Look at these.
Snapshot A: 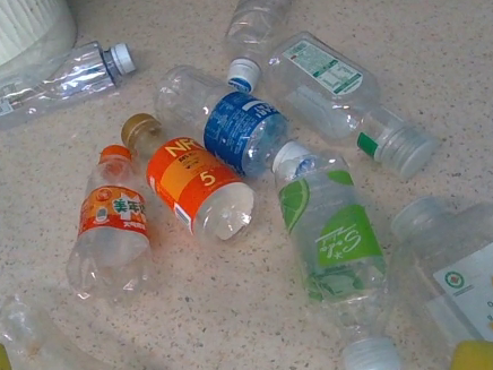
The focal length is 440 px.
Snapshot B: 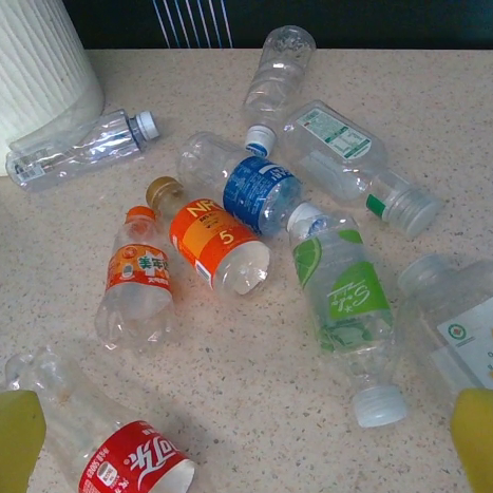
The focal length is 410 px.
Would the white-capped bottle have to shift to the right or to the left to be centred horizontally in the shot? left
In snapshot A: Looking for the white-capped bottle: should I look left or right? right
